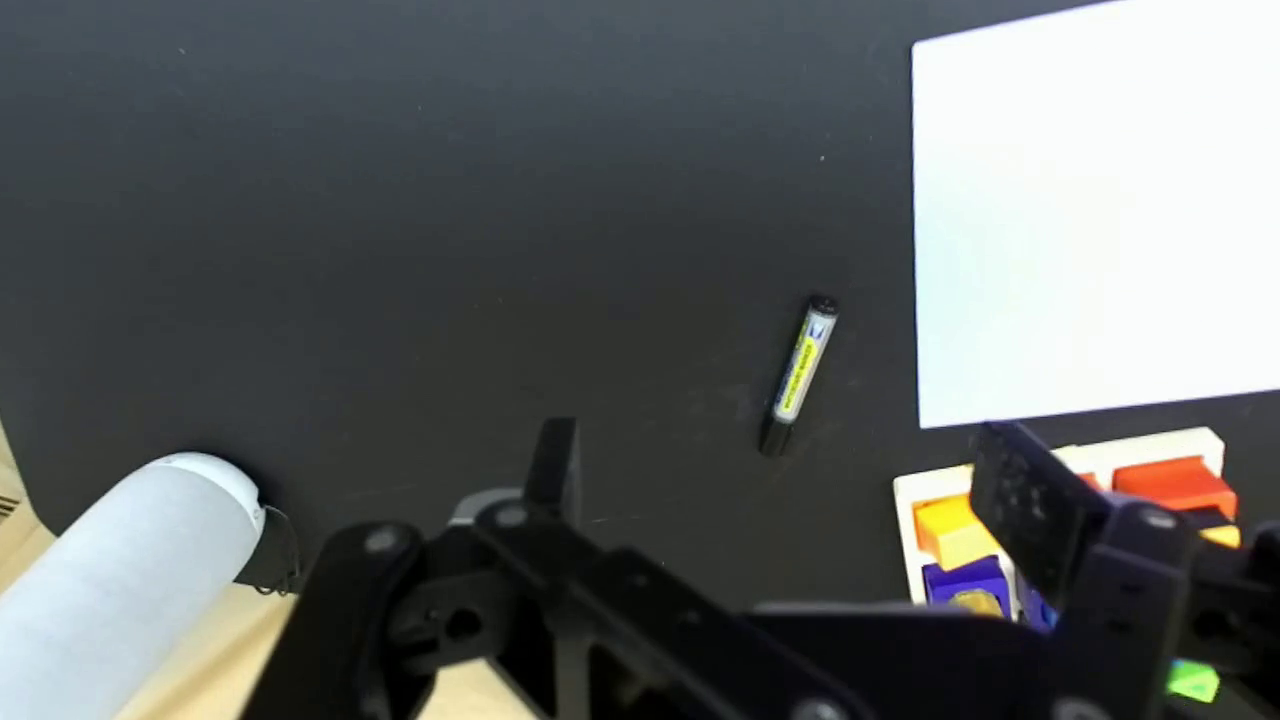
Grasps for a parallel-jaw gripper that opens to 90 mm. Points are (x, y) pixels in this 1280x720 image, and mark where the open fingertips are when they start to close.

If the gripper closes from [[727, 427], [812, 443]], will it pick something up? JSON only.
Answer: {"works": false, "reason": "off_balance"}

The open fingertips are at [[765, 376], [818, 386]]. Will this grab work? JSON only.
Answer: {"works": true}

